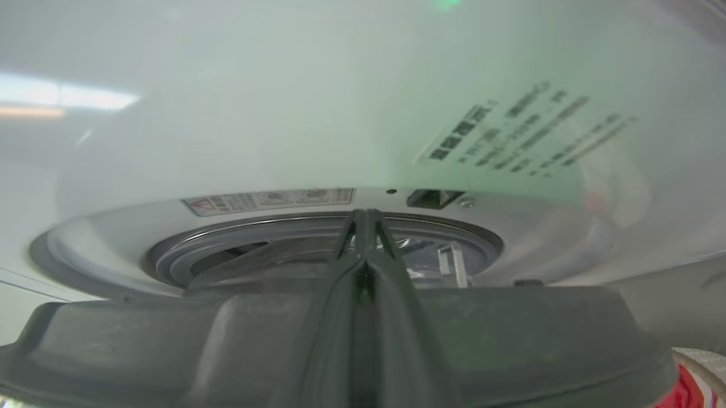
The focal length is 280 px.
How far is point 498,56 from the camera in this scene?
0.066 m

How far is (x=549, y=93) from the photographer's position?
0.073 metres
